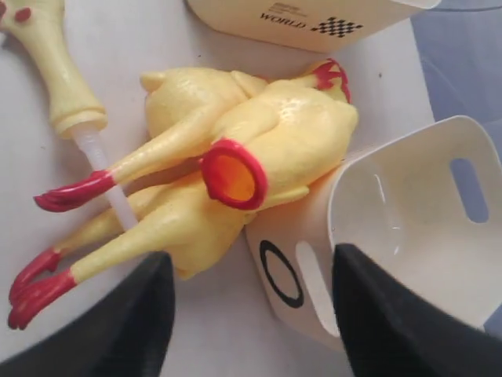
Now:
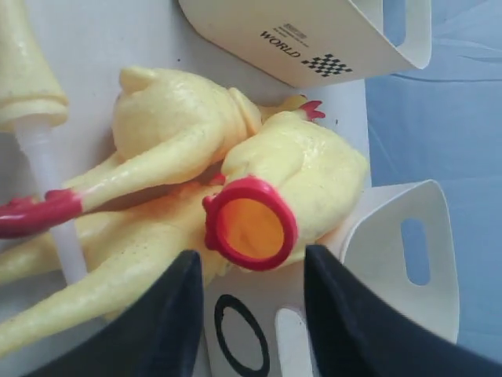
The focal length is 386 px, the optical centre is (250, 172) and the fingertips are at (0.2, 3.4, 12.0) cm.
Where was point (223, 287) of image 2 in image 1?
[260, 234]
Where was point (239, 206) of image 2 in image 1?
[223, 163]
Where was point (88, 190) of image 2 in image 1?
[117, 168]
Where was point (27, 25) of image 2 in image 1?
[69, 60]
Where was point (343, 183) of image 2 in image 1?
[318, 131]
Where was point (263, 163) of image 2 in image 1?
[235, 126]
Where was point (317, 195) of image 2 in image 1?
[289, 144]
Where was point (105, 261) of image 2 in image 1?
[144, 218]
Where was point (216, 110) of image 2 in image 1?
[214, 93]
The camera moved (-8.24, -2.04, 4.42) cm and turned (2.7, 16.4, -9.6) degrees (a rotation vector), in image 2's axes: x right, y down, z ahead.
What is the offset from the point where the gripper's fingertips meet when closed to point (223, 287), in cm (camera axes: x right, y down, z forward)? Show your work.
In image 1: (260, 234)
Lens distortion: small
Corrected for the turn = (260, 234) rotated by (-2.7, -16.4, 9.6) degrees = (134, 247)
Parallax in x = 134 - 223 = -89 px
Pixels from centre = 134 - 250 = -116 px
Depth = (focal length · move right - pixels from centre · move ahead) / parallax = (386 · (-8.24) - (-116) · 4.42) / (-89) = (-3180.64 - (-512.72)) / (-89) = -2667.92 / (-89) = 30.0 cm
Right of the camera = (x - centre x) · depth / focal length = (223 - 250) · 30.0 / 386 = -2.1 cm
Down from the camera = (y - centre y) · depth / focal length = (287 - 172) · 30.0 / 386 = 8.9 cm
Offset = (right, down, depth) - fingertips = (-2.1, 8.9, 30.0) - (0.2, 3.4, 12.0) = (-2.3, 5.5, 18.0) cm
Would the fingertips close on that exact spot? no
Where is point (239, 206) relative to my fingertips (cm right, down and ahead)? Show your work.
In image 1: (223, 163)
Lens distortion: small
Corrected for the turn = (223, 163) rotated by (-2.7, -16.4, 9.6) degrees = (107, 167)
Parallax in x = 107 - 239 = -132 px
Pixels from centre = 107 - 250 = -143 px
Depth = (focal length · move right - pixels from centre · move ahead) / parallax = (386 · (-8.24) - (-143) · 4.42) / (-132) = (-3180.64 - (-632.06)) / (-132) = -2548.58 / (-132) = 19.3 cm
Right of the camera = (x - centre x) · depth / focal length = (239 - 250) · 19.3 / 386 = -0.6 cm
Down from the camera = (y - centre y) · depth / focal length = (206 - 172) · 19.3 / 386 = 1.7 cm
Offset = (right, down, depth) - fingertips = (-0.6, 1.7, 19.3) - (0.2, 3.4, 12.0) = (-0.8, -1.7, 7.3) cm
Would the fingertips close on that exact spot? no
